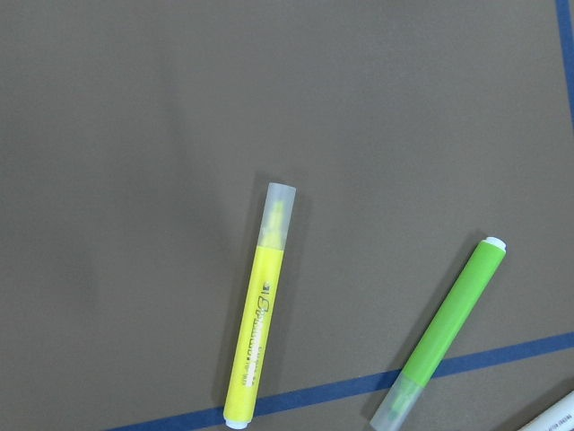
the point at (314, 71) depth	25.2 centimeters
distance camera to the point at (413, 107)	26.2 centimeters
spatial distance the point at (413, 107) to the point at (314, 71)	6.6 centimeters
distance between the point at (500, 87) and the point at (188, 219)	21.6 centimeters
